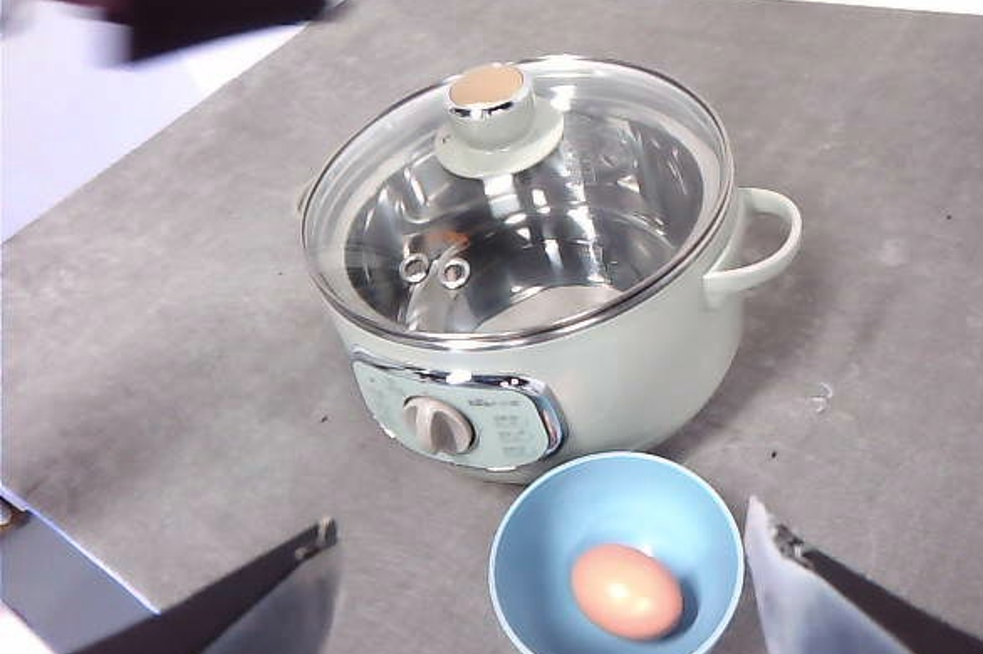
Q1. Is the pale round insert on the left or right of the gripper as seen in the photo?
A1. left

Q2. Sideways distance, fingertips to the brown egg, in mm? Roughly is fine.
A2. right 38 millimetres

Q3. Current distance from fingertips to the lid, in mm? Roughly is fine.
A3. around 399 millimetres

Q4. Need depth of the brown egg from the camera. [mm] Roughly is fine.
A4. around 363 millimetres

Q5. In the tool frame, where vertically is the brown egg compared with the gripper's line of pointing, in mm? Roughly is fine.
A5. down 148 millimetres

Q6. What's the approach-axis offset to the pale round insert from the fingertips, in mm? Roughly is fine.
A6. around 287 millimetres

